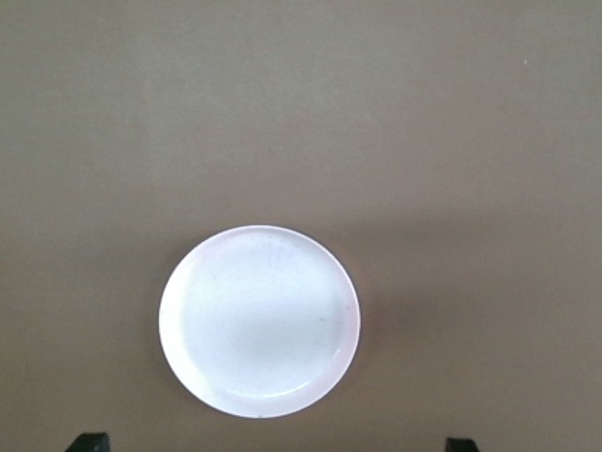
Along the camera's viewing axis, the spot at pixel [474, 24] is 52 cm out.
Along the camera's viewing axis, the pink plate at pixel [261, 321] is 54 cm out.
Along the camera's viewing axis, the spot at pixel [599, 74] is 52 cm out.
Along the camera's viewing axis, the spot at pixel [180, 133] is 52 cm out.
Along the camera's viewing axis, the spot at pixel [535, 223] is 54 cm out.
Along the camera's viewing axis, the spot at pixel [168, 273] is 54 cm out.
